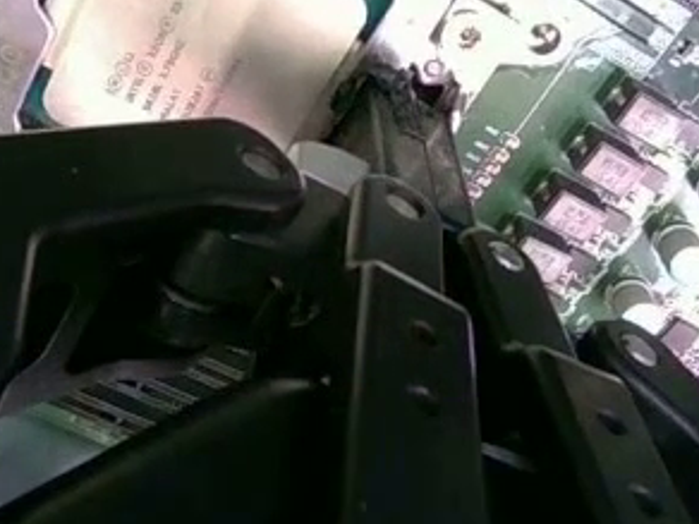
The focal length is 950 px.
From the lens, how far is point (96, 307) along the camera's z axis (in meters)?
0.103

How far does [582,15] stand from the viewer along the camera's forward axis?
151mm

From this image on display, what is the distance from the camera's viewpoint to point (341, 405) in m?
0.082

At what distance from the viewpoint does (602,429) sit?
0.093m

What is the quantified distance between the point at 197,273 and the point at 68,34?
58 millimetres

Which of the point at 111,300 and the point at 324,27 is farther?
the point at 324,27

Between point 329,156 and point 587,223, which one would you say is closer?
point 329,156

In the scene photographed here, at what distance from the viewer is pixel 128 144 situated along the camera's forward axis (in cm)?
10.2

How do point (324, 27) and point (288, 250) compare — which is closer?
point (288, 250)

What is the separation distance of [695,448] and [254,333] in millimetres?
52

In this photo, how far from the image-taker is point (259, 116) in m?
0.152

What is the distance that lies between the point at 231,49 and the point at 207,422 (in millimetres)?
80

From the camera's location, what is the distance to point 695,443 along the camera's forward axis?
0.361 ft

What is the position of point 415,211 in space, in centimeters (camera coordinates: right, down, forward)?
(0.8, -0.7, 12.3)

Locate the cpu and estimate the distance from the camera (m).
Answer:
(204,17), 0.143 m

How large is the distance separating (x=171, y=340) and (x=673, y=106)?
95 millimetres

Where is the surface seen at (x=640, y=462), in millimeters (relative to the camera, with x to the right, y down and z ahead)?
(27, 19, 92)

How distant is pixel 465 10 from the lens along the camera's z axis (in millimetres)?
146
